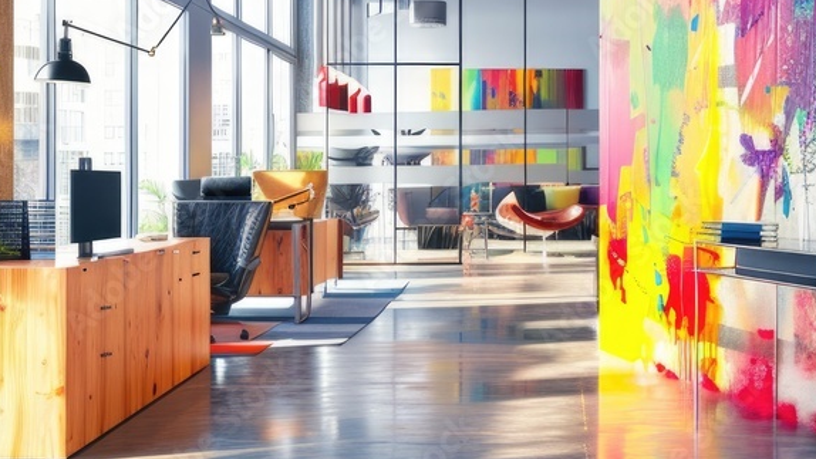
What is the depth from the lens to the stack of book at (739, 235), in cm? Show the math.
Edge pixels: (700, 232), (777, 234)
True size across the view ≈ 32.9 cm
Apparent size = √((777 - 700)² + (234 - 232)²) = 77 px
Focal length ≈ 1180 px
Distance = focal length × true size / apparent size = 1180 × 32.9 / 77 = 504.2 cm
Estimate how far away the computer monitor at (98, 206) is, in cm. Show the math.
Edge pixels: (90, 168), (90, 242)
True size across the view ≈ 34.3 cm
Apparent size = 242 - 168 = 74 px
Distance = focal length × true size / apparent size = 1180 × 34.3 / 74 = 546.9 cm
